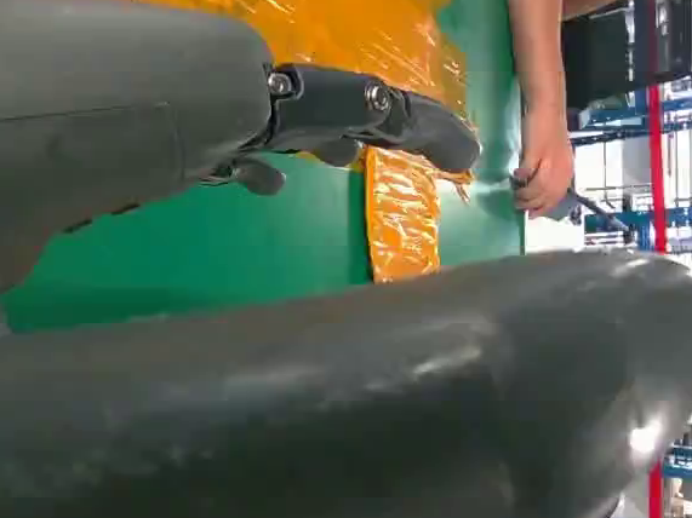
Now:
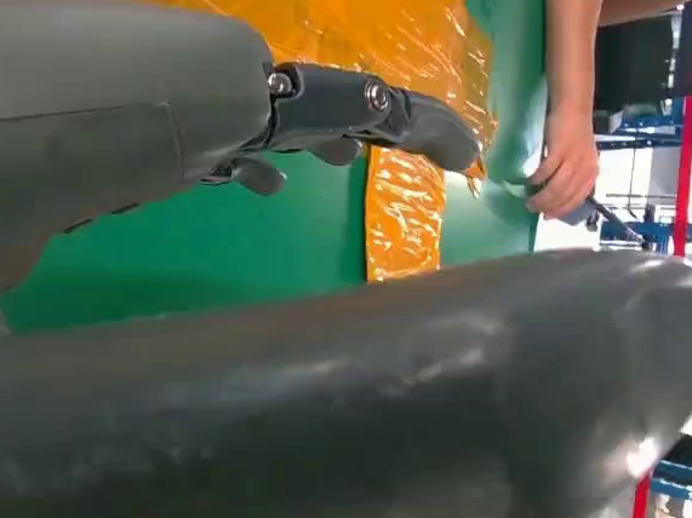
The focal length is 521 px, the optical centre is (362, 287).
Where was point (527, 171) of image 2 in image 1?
[511, 171]
